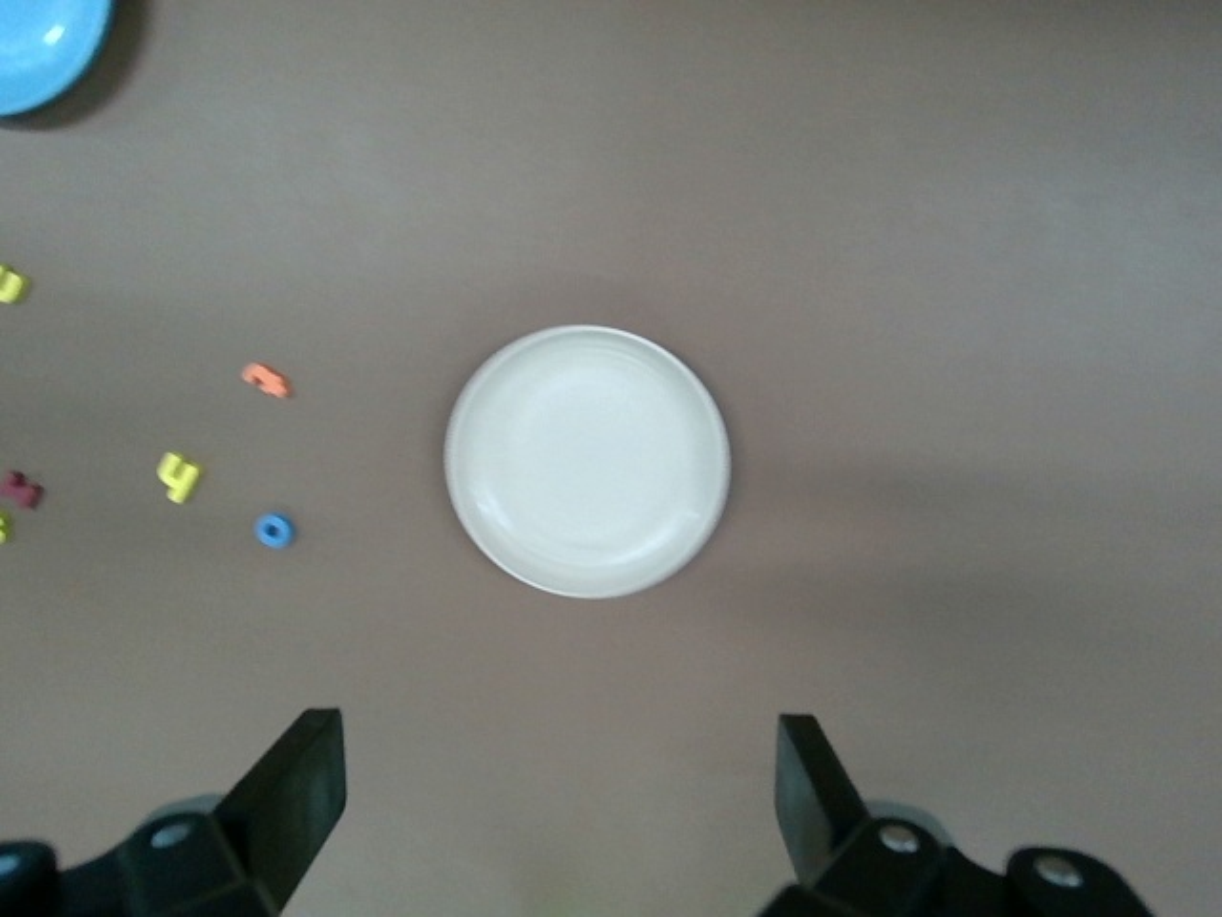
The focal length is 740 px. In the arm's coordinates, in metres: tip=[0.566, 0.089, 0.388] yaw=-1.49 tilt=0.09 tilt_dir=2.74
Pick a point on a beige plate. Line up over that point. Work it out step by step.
Beige plate: pixel (587, 459)
Spot straight below the gripper: (616, 442)
Gap right in the image ≈ -0.021 m
Gap up in the image ≈ -0.013 m
Image right, in the arm's axes = (cos(yaw), sin(yaw)) = (cos(-1.49), sin(-1.49)) = (0.081, -0.997)
Image up, in the arm's axes = (-sin(yaw), cos(yaw)) = (0.997, 0.081)
Move = gap right × image right + gap up × image up = -0.021 × (0.081, -0.997) + (-0.013) × (0.997, 0.081) = (-0.015, 0.020) m
Goal = tip + move = (0.566, 0.089) + (-0.015, 0.020) = (0.551, 0.109) m
Length of the move = √((-0.015)² + 0.020²) = 0.025 m
Lined up already (within 0.02 m)? 0.025 ≥ 0.02, so no
